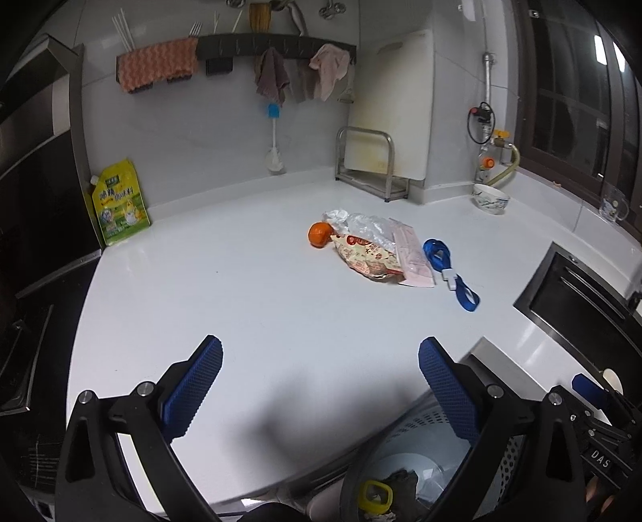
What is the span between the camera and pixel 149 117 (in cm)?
37.0

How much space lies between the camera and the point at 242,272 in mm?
339

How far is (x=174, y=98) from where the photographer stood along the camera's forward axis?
1.244ft

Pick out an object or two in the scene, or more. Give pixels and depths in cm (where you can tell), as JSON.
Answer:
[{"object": "blue strap", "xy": [454, 273], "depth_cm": 31.9}, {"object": "printed snack wrapper", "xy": [367, 257], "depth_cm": 33.5}, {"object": "pink packet", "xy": [413, 257], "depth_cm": 35.1}, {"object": "stove", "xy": [24, 341]}, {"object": "white counter", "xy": [249, 289], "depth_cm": 30.8}, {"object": "yellow pouch", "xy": [118, 203], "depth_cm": 40.7}]

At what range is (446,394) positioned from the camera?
78 mm

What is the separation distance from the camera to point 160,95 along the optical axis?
35.5cm

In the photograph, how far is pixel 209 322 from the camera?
0.26 m

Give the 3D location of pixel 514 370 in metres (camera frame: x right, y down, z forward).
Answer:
(0.226, 0.118, 0.203)

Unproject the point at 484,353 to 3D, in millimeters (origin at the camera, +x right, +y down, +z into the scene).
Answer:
(201, 105, 242)

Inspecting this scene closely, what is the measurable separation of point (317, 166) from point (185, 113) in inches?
15.71

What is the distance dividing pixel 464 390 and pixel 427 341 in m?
0.04

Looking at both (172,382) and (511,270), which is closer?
(172,382)

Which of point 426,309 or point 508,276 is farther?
point 508,276

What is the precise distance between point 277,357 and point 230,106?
1.815ft

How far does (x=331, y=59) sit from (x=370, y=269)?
20.70 inches

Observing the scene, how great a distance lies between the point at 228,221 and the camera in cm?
48.2

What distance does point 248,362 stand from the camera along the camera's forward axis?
220mm

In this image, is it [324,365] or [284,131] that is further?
[284,131]
